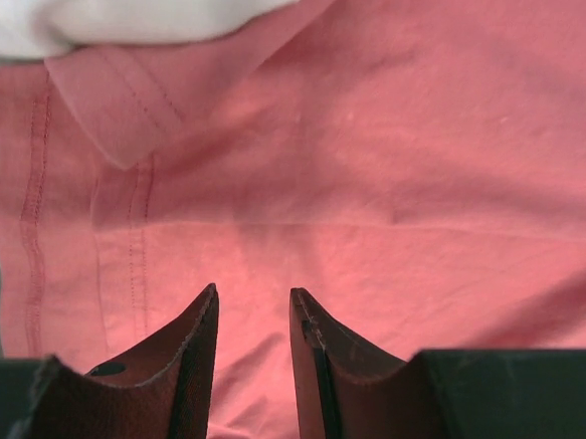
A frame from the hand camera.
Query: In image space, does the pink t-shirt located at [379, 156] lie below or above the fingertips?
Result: above
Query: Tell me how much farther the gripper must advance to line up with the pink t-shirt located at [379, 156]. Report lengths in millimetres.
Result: 49 mm
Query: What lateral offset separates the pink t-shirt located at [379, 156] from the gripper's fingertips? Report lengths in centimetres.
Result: 5.1 cm to the right
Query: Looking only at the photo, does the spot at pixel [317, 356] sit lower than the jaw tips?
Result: yes
